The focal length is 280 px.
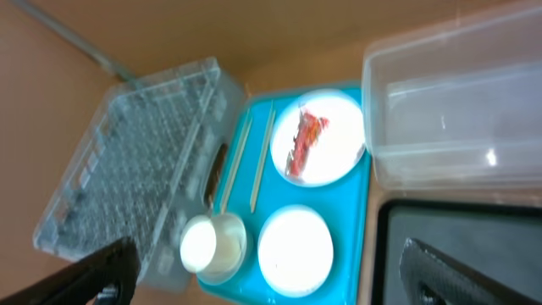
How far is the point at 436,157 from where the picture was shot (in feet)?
1.098

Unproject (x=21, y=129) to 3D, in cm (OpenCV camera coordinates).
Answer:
(-71.0, -6.3, 78.2)

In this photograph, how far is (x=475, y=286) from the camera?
0.062 m

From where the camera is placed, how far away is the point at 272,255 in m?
0.439

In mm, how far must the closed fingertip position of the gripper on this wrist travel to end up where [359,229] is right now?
349

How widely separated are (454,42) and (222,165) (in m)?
0.481

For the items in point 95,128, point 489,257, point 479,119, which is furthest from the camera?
point 95,128

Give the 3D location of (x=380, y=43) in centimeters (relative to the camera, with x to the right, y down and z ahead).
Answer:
(23.4, -22.5, 57.1)

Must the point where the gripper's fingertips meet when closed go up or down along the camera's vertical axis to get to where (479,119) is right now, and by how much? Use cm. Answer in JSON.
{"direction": "up", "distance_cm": 8.1}

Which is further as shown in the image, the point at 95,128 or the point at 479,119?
the point at 95,128

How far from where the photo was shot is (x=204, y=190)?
1.912 ft

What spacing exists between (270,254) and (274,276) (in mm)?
34

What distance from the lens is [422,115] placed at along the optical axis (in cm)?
44.5

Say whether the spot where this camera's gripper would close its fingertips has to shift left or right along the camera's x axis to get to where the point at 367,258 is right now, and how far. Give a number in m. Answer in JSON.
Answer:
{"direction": "right", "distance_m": 0.141}

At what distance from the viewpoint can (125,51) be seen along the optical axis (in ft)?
2.751

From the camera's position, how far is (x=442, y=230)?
0.362 m

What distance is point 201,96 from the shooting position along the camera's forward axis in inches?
29.75

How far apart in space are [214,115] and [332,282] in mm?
413

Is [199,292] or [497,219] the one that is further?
[199,292]

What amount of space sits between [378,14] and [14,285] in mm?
1137

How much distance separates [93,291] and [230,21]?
0.662 m

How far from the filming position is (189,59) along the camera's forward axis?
797 mm

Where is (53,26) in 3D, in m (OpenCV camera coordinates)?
(-0.649, -0.376, 0.821)

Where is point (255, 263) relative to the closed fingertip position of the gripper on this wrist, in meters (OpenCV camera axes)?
(-0.023, 0.161, 0.381)

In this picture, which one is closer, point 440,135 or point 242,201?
point 440,135

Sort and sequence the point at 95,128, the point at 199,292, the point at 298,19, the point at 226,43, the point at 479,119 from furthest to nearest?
the point at 95,128
the point at 226,43
the point at 298,19
the point at 199,292
the point at 479,119

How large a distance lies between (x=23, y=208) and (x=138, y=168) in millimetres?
354
